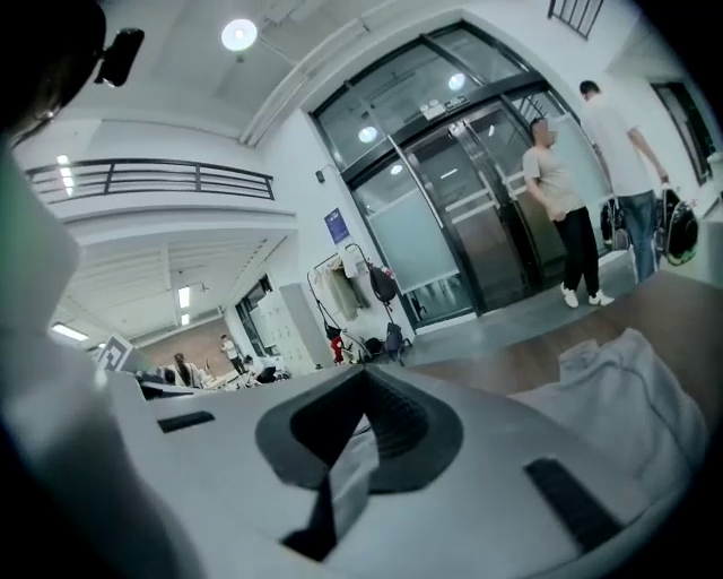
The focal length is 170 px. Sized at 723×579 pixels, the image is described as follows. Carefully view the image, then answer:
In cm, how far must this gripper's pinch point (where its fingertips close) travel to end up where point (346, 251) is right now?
203.5

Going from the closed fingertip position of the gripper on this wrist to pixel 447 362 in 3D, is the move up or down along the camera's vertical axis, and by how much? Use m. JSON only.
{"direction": "down", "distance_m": 0.144}

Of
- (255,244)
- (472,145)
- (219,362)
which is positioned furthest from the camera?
(219,362)

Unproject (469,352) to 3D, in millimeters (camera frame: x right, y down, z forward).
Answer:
(1009, 665, 1418)

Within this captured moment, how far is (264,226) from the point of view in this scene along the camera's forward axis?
2.18 metres

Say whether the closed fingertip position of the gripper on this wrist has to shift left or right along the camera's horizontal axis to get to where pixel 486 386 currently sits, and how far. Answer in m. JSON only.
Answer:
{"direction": "right", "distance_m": 0.231}

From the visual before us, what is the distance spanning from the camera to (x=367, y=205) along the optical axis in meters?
2.41

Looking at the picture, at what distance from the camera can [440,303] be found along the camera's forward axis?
2279mm

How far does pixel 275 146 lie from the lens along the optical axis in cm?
261.2

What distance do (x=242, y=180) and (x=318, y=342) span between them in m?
3.10

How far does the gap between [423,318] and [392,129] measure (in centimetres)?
283.0

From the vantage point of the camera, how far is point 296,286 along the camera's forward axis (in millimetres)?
2886

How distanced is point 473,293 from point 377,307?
1255 millimetres

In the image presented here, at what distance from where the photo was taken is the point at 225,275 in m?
3.45

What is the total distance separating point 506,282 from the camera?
5.732 feet

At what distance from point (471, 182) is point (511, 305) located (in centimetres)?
158.4

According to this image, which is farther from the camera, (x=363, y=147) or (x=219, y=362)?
(x=219, y=362)

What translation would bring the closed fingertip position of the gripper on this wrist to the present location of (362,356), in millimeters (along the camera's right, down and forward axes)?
(-20, 890, 1967)

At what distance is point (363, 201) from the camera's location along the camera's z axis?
2434mm

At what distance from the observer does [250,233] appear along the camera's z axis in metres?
2.10

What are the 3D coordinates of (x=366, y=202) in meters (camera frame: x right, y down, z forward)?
(0.036, -1.198, 2.414)

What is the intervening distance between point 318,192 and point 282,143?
1.53 metres

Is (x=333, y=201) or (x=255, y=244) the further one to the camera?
(x=255, y=244)

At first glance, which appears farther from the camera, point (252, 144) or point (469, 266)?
point (252, 144)

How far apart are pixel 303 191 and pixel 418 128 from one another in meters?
1.94

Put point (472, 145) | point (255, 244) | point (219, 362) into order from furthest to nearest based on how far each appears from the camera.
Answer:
1. point (219, 362)
2. point (255, 244)
3. point (472, 145)

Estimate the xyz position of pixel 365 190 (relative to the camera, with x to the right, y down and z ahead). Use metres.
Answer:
(0.019, -1.388, 2.378)
